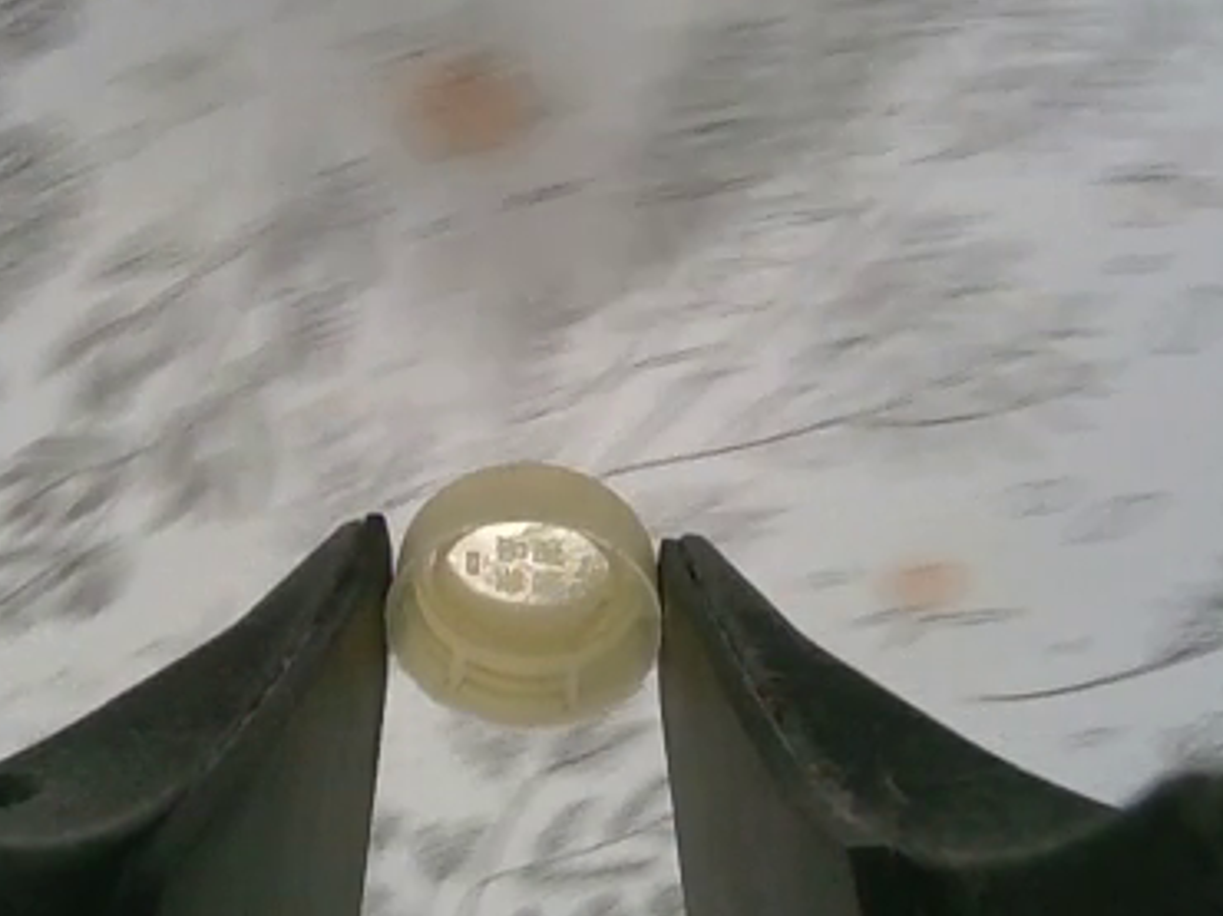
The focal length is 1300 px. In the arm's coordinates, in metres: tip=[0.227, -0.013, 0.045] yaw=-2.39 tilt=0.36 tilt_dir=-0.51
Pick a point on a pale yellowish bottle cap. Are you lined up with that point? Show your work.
Pale yellowish bottle cap: pixel (523, 606)
Where the gripper would land: (520, 555)
Offset right in the picture ≈ 0.002 m
Offset up in the picture ≈ 0.001 m
Picture right, in the arm's axes = (cos(yaw), sin(yaw)) = (cos(-2.39), sin(-2.39)) = (-0.731, -0.683)
Picture up, in the arm's axes = (-sin(yaw), cos(yaw)) = (0.683, -0.731)
Move = offset right × picture right + offset up × picture up = 0.002 × (-0.731, -0.683) + 0.001 × (0.683, -0.731) = (-0.001, -0.002) m
Target = tip + move = (0.227, -0.013) + (-0.001, -0.002) = (0.226, -0.015) m
Distance to move = √((-0.001)² + (-0.002)²) = 0.002 m
Lined up (within 0.02 m)? 0.002 < 0.02, so yes
